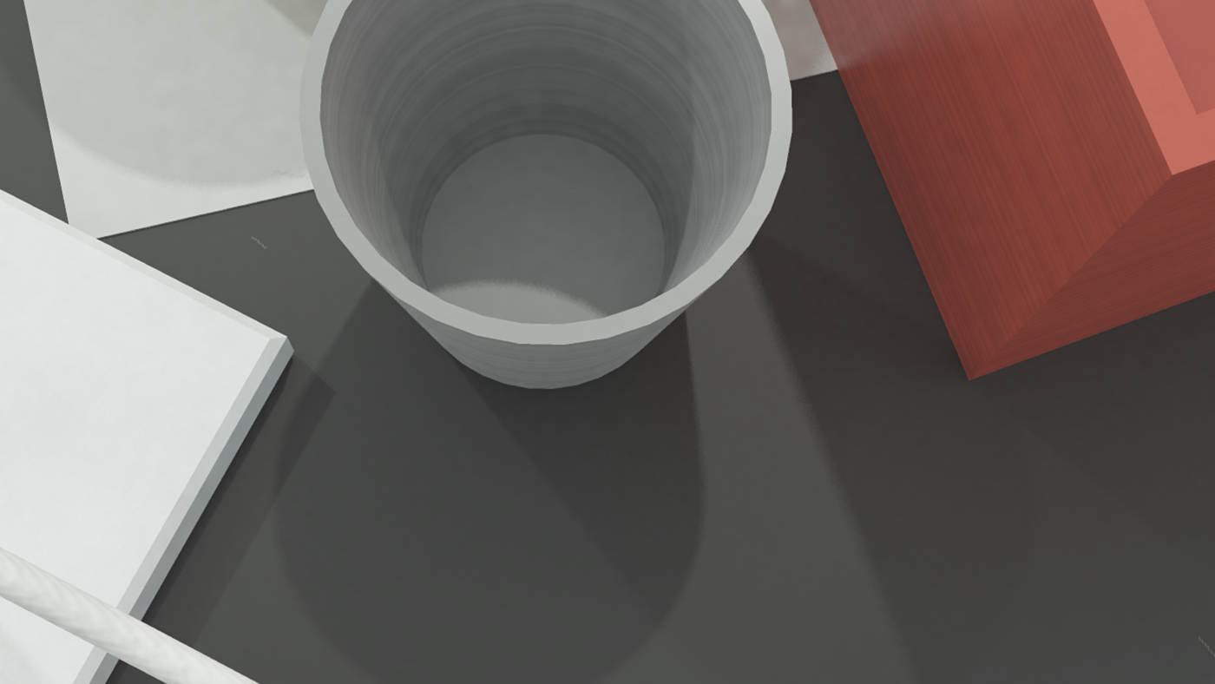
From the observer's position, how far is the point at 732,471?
0.363 meters

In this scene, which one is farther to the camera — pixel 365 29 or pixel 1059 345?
pixel 1059 345

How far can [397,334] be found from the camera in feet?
1.204

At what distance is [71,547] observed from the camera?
0.341 m

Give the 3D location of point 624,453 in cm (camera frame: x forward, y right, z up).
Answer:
(36.3, 0.3, -2.0)

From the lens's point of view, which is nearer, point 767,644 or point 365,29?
point 365,29

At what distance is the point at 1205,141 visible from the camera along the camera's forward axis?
253 millimetres

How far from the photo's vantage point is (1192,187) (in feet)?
0.868

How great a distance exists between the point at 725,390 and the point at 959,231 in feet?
0.174

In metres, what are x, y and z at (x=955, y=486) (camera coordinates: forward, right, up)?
(0.364, 0.063, -0.026)

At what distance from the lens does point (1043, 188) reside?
0.297 m

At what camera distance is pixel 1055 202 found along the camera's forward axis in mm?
294

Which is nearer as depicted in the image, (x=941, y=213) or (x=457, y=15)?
(x=457, y=15)

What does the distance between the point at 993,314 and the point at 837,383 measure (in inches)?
1.48

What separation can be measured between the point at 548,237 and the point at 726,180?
0.056m

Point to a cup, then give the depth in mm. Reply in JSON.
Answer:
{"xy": [545, 165], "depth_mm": 371}

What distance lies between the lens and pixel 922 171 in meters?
0.352

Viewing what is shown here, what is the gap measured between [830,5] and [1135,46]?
4.78 inches
